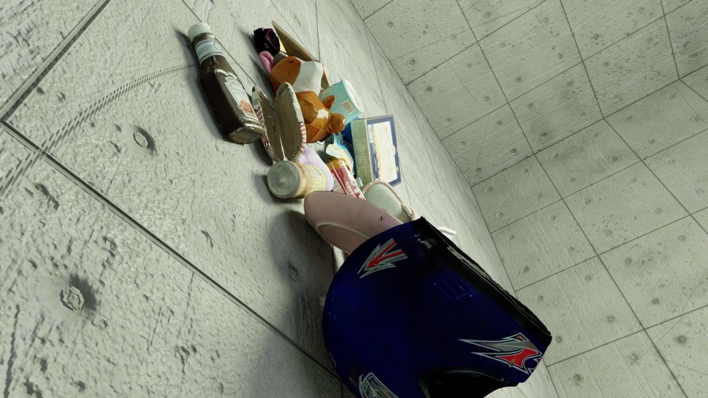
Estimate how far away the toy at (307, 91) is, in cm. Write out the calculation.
Edge pixels: (267, 51), (307, 143)
Actual size: about 19.4 cm
Size in the image = sqrt((307 - 267)^2 + (143 - 51)^2) = 100 px
Focal length: about 510 px
Depth = focal length * actual size / size in the image = 510 * 19.4 / 100 = 98.9 cm
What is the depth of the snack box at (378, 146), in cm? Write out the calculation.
Edge pixels: (382, 115), (392, 185)
Actual size: about 17.3 cm
Size in the image = sqrt((392 - 382)^2 + (185 - 115)^2) = 71 px
Depth = focal length * actual size / size in the image = 510 * 17.3 / 71 = 124.3 cm
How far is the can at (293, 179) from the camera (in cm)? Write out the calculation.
Edge pixels: (266, 180), (327, 180)
Actual size: about 9.7 cm
Size in the image = 327 - 266 = 61 px
Depth = focal length * actual size / size in the image = 510 * 9.7 / 61 = 81.1 cm
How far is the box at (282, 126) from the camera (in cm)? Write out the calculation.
Edge pixels: (255, 85), (275, 161)
Actual size: about 13.4 cm
Size in the image = sqrt((275 - 255)^2 + (161 - 85)^2) = 79 px
Depth = focal length * actual size / size in the image = 510 * 13.4 / 79 = 86.5 cm
